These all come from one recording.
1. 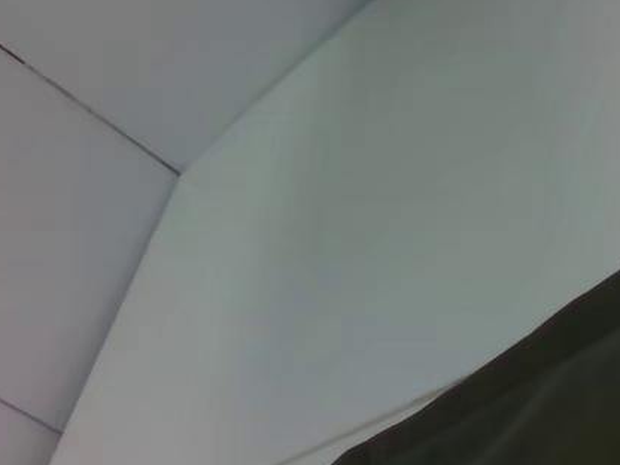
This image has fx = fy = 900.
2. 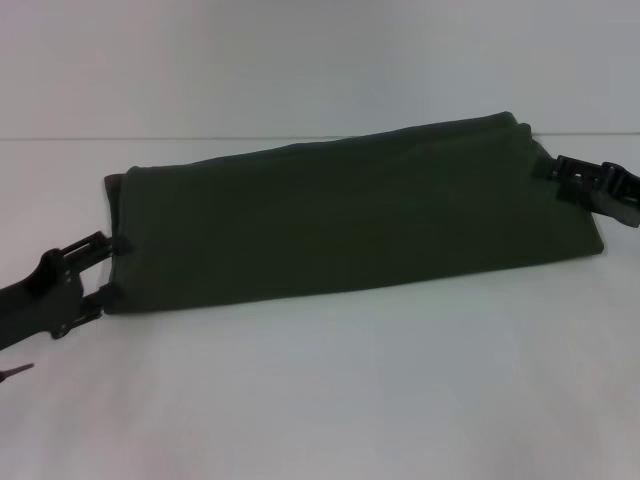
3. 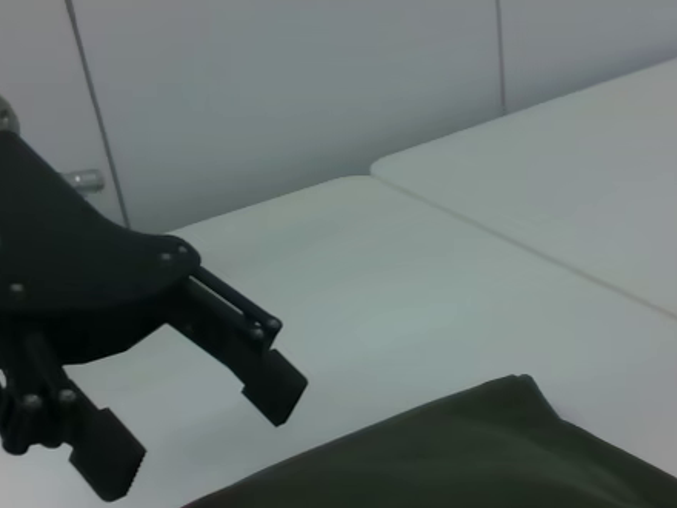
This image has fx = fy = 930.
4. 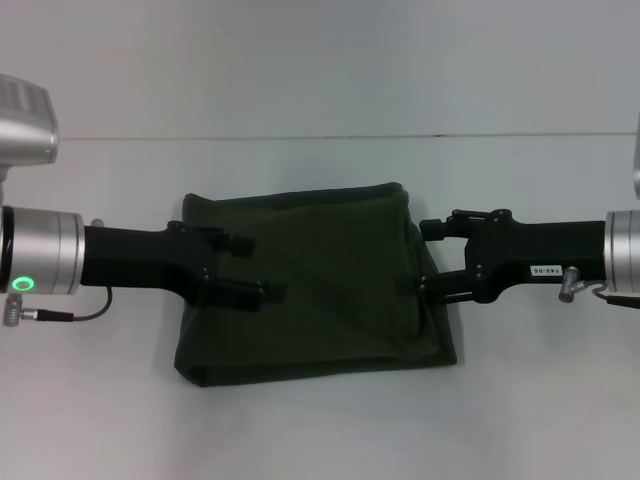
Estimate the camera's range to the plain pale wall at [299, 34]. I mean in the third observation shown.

0.840 m.

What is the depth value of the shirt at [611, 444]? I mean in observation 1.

0.354 m.

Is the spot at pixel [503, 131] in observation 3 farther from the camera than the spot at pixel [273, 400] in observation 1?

Yes.

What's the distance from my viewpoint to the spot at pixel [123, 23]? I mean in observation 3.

0.774 m.

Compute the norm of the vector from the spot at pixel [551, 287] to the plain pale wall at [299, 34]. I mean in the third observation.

0.372 m.

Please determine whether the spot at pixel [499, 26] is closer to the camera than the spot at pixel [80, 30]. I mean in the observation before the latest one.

No.

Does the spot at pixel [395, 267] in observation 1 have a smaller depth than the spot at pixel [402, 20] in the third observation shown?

Yes.

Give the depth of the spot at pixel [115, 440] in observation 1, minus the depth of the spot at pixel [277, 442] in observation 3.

0.354 m.

